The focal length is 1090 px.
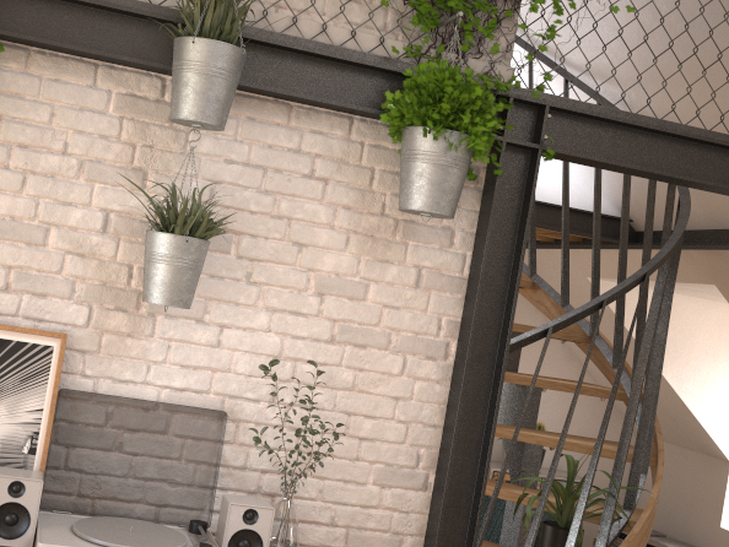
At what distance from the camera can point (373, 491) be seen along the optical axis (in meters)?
3.47

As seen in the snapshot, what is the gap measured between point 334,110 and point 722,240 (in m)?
2.95

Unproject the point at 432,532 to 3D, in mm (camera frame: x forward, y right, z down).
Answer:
(3467, 214, 823)

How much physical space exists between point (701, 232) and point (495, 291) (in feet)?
8.74

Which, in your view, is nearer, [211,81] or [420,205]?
[211,81]

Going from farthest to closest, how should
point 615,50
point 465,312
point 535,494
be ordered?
point 615,50, point 535,494, point 465,312

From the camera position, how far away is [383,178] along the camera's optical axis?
345 cm

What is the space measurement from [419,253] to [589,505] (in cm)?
138

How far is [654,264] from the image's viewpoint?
413 cm

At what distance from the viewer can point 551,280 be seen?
8103mm

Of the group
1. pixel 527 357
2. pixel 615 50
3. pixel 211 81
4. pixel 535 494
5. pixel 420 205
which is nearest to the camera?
pixel 211 81

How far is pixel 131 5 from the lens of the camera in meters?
3.17

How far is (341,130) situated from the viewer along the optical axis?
3.41 meters

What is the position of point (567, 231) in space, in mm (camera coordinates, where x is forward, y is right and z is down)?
(5551, 1021, -214)

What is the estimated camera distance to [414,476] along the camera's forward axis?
3.50 m

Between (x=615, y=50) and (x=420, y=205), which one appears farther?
(x=615, y=50)

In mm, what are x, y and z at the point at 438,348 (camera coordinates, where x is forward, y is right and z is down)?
(3519, 237, 243)

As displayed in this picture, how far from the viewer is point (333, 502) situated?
135 inches

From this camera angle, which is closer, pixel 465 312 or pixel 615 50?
pixel 465 312

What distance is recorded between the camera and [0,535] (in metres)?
2.88

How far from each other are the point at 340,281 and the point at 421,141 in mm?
519

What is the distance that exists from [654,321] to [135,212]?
2092 mm

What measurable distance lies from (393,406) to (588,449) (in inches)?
58.4
